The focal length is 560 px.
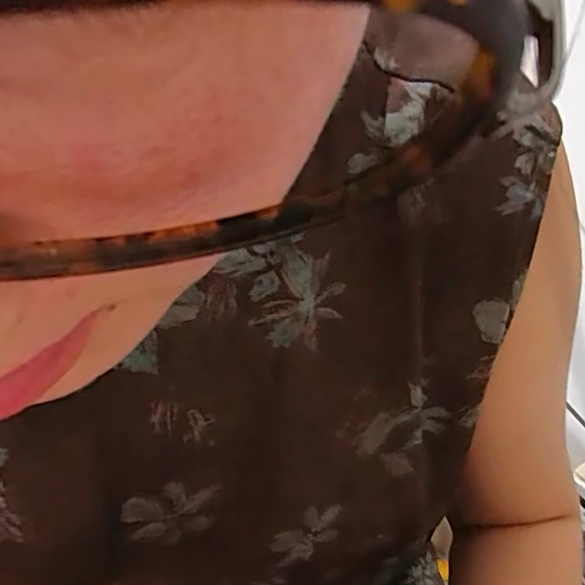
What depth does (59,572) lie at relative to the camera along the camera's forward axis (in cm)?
22.4

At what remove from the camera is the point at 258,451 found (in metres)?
0.22

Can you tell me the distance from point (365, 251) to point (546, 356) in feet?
0.48

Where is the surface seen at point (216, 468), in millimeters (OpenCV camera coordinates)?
(-28, 69, 218)

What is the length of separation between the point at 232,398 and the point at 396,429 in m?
0.07

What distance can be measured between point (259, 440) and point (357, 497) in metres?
0.06

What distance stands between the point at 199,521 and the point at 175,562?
0.02 metres

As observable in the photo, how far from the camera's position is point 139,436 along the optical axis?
0.665 ft

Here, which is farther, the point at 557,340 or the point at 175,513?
the point at 557,340

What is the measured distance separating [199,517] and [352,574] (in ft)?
0.28

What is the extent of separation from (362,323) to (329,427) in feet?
0.15

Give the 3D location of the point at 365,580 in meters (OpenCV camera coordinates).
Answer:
(0.037, 0.149, 0.264)

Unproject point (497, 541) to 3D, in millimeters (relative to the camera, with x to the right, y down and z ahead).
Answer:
(125, 154, 305)

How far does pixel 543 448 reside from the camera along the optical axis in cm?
30.6

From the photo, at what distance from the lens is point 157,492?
0.22 meters

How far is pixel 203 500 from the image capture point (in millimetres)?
223

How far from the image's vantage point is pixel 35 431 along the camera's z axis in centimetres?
18.9

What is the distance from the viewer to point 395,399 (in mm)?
223

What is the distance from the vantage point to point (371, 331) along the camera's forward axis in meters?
0.21

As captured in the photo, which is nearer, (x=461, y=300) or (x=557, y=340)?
(x=461, y=300)
